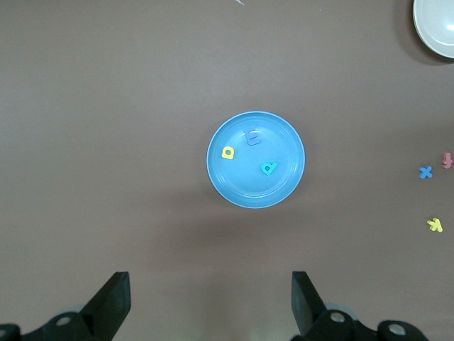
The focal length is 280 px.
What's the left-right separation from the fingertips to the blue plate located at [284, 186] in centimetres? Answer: Looks like 12.5 cm to the right.
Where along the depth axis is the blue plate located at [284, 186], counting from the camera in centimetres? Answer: Somewhere near 57.2 cm.
